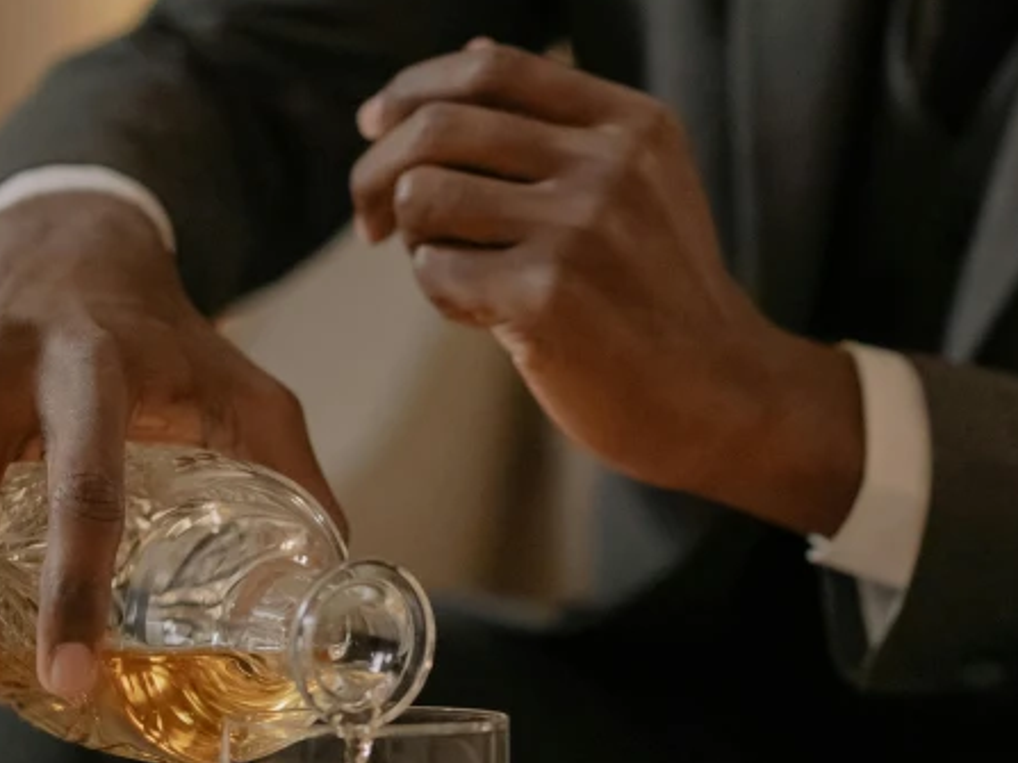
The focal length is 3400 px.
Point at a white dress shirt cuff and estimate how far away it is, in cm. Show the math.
Position in the image: (884, 490)
Opposite edges: (871, 645), (896, 354)
Apparent size = √((896 - 871)² + (645 - 354)²) = 292 px
True size ≈ 9.2 cm
Distance from the camera = focal length · true size / apparent size = 3400 · 9.2 / 292 = 107.1 cm
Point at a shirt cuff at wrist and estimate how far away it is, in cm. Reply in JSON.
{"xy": [60, 185], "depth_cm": 113.2}
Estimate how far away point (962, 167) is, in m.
1.238
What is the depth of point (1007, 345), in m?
1.200
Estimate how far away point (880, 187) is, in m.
1.238
